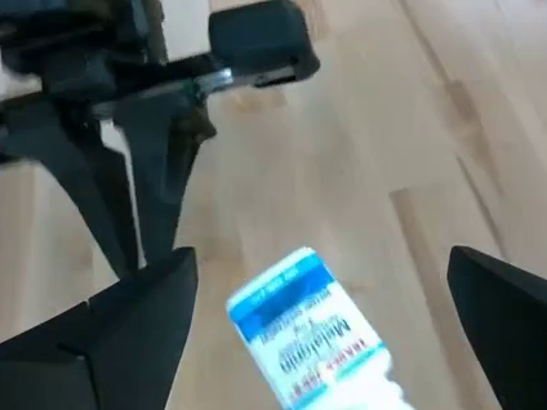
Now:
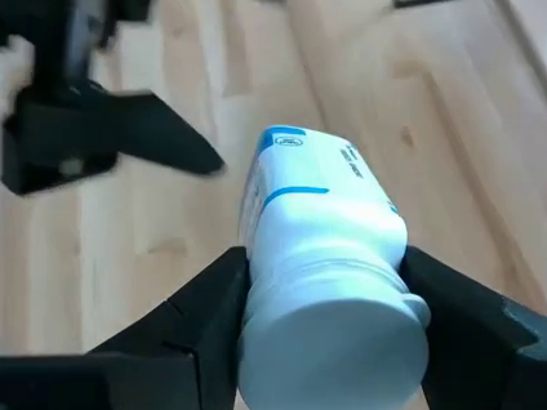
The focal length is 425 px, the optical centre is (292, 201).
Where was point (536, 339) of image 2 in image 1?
on the gripper
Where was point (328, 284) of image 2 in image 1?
out of view
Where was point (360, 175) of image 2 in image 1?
moved
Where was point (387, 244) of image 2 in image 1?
moved
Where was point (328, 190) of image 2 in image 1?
moved
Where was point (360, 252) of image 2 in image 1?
moved
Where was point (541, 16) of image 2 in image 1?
out of view
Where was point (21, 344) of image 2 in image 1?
hidden
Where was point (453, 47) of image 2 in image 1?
out of view
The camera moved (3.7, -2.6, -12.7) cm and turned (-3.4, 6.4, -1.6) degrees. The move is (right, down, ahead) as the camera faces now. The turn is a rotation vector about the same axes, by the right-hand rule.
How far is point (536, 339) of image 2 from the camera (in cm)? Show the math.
In image 1: it moves with the camera, so can't triangulate
Depth by eye ≈ 6.3 cm
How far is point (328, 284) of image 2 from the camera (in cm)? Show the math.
In image 1: out of view, so can't triangulate
Depth by eye ≈ 7.5 cm
